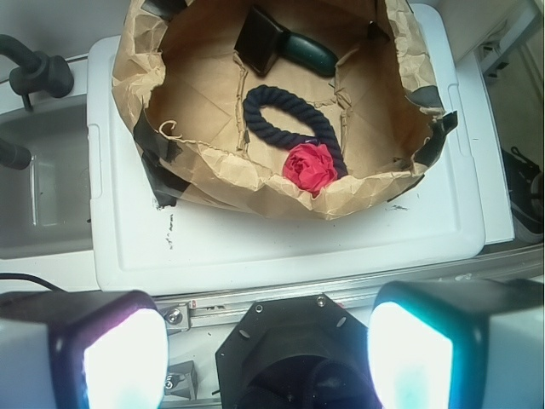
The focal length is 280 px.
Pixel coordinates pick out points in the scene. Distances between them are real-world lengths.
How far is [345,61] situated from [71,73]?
0.31 meters

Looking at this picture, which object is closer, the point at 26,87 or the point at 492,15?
the point at 492,15

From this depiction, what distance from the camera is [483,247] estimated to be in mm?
283

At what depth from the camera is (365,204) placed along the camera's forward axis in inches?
7.10

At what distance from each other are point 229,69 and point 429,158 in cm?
22.1

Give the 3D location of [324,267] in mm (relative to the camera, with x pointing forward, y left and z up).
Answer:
(284, -67, -59)

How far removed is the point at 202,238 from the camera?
0.953 ft

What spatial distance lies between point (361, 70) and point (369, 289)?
9.07 inches

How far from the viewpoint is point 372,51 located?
0.29 metres

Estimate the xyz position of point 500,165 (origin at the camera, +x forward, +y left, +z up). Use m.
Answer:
(0.286, -0.264, 0.047)

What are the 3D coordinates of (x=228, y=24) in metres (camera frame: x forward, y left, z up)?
(0.288, 0.032, 0.195)

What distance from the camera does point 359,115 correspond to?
0.960ft

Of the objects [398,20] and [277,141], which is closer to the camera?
[398,20]

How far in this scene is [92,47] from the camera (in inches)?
12.14

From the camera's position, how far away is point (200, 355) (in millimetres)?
286

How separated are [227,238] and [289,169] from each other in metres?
0.09

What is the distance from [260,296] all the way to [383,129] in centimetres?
21.5

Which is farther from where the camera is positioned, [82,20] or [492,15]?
[82,20]

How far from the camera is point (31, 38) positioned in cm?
28.7

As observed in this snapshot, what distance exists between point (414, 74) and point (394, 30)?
35mm

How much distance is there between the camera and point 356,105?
293 mm
